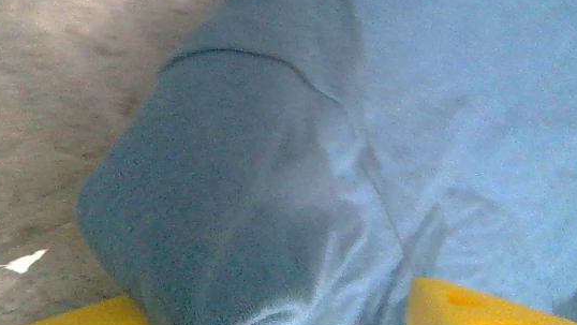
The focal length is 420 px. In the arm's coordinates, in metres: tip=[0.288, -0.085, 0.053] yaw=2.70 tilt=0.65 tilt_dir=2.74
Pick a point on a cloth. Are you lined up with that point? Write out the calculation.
Cloth: pixel (403, 105)
Going straight down, the gripper lands at: (222, 218)
Offset right in the picture ≈ 0.071 m
Offset up in the picture ≈ 0.020 m
Picture right, in the arm's axes = (cos(yaw), sin(yaw)) = (cos(2.70), sin(2.70)) = (-0.904, 0.427)
Picture up, in the arm's axes = (-sin(yaw), cos(yaw)) = (-0.427, -0.904)
Move = offset right * picture right + offset up * picture up = 0.071 * (-0.904, 0.427) + 0.020 * (-0.427, -0.904) = (-0.073, 0.012) m
New position = tip + move = (0.288, -0.085) + (-0.073, 0.012) = (0.215, -0.073) m
Distance to move = sqrt((-0.073)^2 + 0.012^2) = 0.074 m
Lined up (within 0.02 m)? 0.074 >= 0.02, so no
